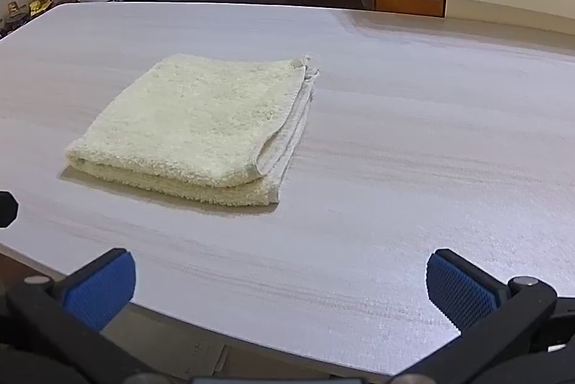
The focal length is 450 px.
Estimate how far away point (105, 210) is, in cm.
26.3
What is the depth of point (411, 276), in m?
0.211
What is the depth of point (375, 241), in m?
0.231
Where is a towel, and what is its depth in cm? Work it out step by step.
Position in the image: (204, 129)
Endpoints: (88, 127), (302, 132)
Size in the image = √((302 - 88)² + (132 - 127)²) = 214 px
True size ≈ 15.2 cm
Distance = focal length × true size / size in the image = 450 × 15.2 / 214 = 32.0 cm
